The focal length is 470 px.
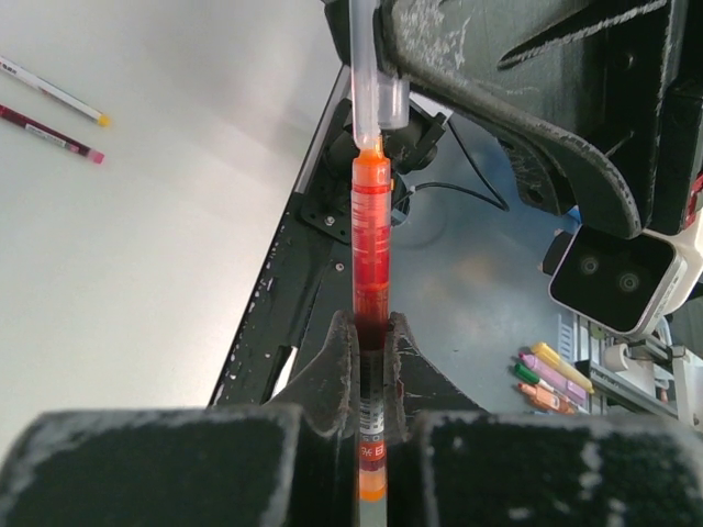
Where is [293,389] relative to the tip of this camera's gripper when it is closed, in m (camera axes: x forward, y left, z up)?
(-0.061, 0.018, -0.005)

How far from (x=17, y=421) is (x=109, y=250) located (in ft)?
0.471

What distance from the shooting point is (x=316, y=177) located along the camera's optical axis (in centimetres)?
54.8

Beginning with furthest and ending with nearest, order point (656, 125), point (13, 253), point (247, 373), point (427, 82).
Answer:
point (247, 373) → point (13, 253) → point (656, 125) → point (427, 82)

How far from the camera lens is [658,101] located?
0.429 feet

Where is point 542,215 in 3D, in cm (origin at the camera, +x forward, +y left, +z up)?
(79.4, -32.9, 8.2)

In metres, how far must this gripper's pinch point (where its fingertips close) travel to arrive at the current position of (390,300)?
0.411

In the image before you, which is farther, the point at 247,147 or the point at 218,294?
the point at 247,147

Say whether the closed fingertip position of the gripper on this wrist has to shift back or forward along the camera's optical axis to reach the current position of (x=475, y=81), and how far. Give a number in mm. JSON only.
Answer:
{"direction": "back", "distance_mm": 38}

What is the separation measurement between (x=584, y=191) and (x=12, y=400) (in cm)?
39.4

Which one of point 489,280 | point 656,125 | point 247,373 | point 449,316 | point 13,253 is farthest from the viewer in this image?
point 489,280

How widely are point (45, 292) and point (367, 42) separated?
1.236ft

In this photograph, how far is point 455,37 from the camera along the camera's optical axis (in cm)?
10.3

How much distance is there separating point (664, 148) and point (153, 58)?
1.638 feet

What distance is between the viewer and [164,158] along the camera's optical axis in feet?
1.536

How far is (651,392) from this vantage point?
77.4 cm

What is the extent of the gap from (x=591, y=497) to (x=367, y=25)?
9.6 cm

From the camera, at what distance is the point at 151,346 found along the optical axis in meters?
0.407

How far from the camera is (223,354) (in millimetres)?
437

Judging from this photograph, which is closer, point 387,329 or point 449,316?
point 387,329

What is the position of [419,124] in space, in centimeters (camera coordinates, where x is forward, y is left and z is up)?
(46.0, -6.7, 13.6)

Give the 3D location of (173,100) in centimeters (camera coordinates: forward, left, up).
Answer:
(49.4, 18.2, 16.7)

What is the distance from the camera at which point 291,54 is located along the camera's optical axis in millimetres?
608

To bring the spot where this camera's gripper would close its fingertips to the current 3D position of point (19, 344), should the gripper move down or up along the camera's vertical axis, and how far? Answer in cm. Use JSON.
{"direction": "down", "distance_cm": 4.1}

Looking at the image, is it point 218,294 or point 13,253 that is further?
point 218,294

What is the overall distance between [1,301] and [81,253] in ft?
0.213

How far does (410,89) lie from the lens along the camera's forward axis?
0.110 m
